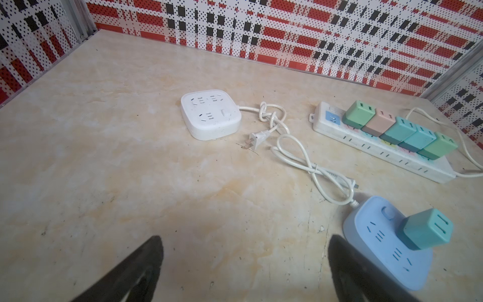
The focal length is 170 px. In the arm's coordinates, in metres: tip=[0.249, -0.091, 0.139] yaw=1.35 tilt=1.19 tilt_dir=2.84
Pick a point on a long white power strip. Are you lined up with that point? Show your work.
Long white power strip: pixel (378, 153)
Going straight down, the gripper lands at: (219, 276)
Offset right in the picture: about 0.322 m
Offset up in the picture: about 0.211 m
Picture right, in the arm's axes = (cos(yaw), sin(yaw)) = (cos(1.35), sin(1.35)) = (0.219, 0.976)
Picture up, in the arm's axes = (-sin(yaw), cos(yaw)) = (-0.976, 0.219)
Move = offset right * picture right + offset up * picture up = 0.322 * (0.219, 0.976) + 0.211 * (-0.976, 0.219) = (-0.135, 0.360) m
New position = tip + move = (0.249, -0.091) + (-0.135, 0.360) = (0.114, 0.269) m
Length of the move = sqrt((-0.135)^2 + 0.360^2) = 0.384 m
Lined up (within 0.02 m)? 0.384 >= 0.02, so no
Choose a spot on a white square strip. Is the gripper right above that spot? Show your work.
White square strip: pixel (210, 115)
Going straight down, the gripper lands at: (219, 276)
Offset right in the picture: about -0.041 m
Offset up in the picture: about 0.215 m
Picture right, in the arm's axes = (cos(yaw), sin(yaw)) = (cos(1.35), sin(1.35)) = (0.219, 0.976)
Picture up, in the arm's axes = (-sin(yaw), cos(yaw)) = (-0.976, 0.219)
Move = offset right * picture right + offset up * picture up = -0.041 * (0.219, 0.976) + 0.215 * (-0.976, 0.219) = (-0.219, 0.007) m
New position = tip + move = (0.249, -0.091) + (-0.219, 0.007) = (0.030, -0.084) m
Length of the move = sqrt((-0.219)^2 + 0.007^2) = 0.219 m
Lined up (within 0.02 m)? 0.219 >= 0.02, so no
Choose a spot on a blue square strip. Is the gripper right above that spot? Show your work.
Blue square strip: pixel (387, 258)
Going straight down, the gripper lands at: (219, 276)
Offset right in the picture: about 0.208 m
Offset up in the picture: about 0.019 m
Picture right, in the arm's axes = (cos(yaw), sin(yaw)) = (cos(1.35), sin(1.35)) = (0.219, 0.976)
Picture up, in the arm's axes = (-sin(yaw), cos(yaw)) = (-0.976, 0.219)
Move = offset right * picture right + offset up * picture up = 0.208 * (0.219, 0.976) + 0.019 * (-0.976, 0.219) = (0.027, 0.207) m
New position = tip + move = (0.249, -0.091) + (0.027, 0.207) = (0.276, 0.116) m
Length of the move = sqrt(0.027^2 + 0.207^2) = 0.209 m
Lined up (within 0.02 m)? 0.209 >= 0.02, so no
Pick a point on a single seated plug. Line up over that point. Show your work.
Single seated plug: pixel (426, 233)
Going straight down, the gripper lands at: (219, 276)
Offset right in the picture: about 0.242 m
Offset up in the picture: about 0.039 m
Picture right, in the arm's axes = (cos(yaw), sin(yaw)) = (cos(1.35), sin(1.35)) = (0.219, 0.976)
Picture up, in the arm's axes = (-sin(yaw), cos(yaw)) = (-0.976, 0.219)
Move = offset right * picture right + offset up * picture up = 0.242 * (0.219, 0.976) + 0.039 * (-0.976, 0.219) = (0.015, 0.245) m
New position = tip + move = (0.249, -0.091) + (0.015, 0.245) = (0.264, 0.154) m
Length of the move = sqrt(0.015^2 + 0.245^2) = 0.245 m
Lined up to begin with (within 0.02 m)? 0.245 >= 0.02, so no
